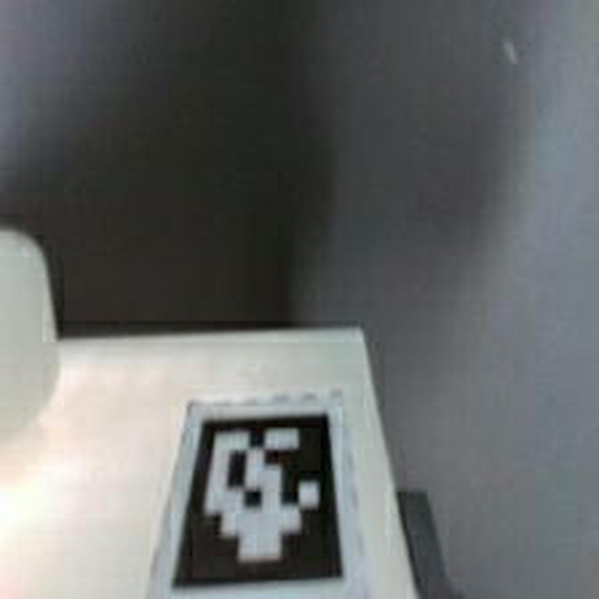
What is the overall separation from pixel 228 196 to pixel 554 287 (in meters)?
0.08

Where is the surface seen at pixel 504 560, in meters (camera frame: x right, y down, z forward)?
(0.060, 0.045, 0.127)

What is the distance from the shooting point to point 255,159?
9.5 centimetres

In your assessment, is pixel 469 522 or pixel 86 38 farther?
pixel 469 522

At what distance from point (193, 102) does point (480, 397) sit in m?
0.08

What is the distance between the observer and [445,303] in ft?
0.34

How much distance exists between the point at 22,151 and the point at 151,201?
0.03m

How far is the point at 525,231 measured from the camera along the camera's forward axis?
0.10 meters

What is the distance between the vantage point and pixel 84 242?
0.10 metres

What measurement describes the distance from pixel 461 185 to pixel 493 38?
0.061 feet

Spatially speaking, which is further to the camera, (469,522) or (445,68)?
(469,522)

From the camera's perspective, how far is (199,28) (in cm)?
8.9

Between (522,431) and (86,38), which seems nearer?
(86,38)

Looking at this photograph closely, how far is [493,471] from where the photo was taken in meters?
0.12

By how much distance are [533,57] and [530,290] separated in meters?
0.03

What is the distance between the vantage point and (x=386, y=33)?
0.09m

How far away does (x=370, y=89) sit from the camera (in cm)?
9.2

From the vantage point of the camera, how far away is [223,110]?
0.09 m

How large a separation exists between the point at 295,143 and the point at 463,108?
0.123 ft

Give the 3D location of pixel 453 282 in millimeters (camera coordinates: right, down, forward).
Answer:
(37, -2, 104)

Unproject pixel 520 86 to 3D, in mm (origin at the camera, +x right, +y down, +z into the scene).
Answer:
(48, -26, 94)
